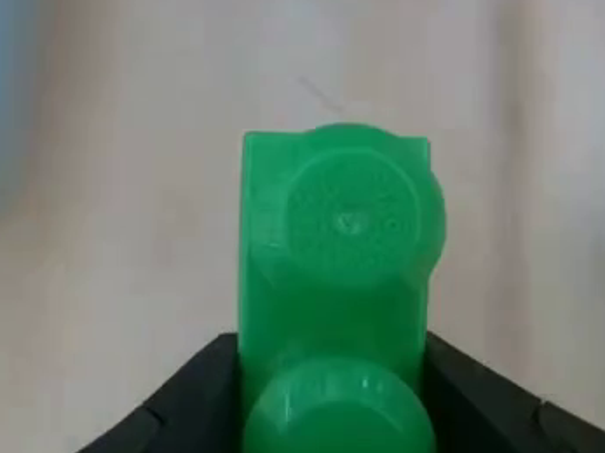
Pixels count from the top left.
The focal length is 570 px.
measured depth of the spot at x=393, y=182	79 mm.
distance from camera to the green brick at x=339, y=283	79 mm.
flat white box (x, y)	No flat white box in view.
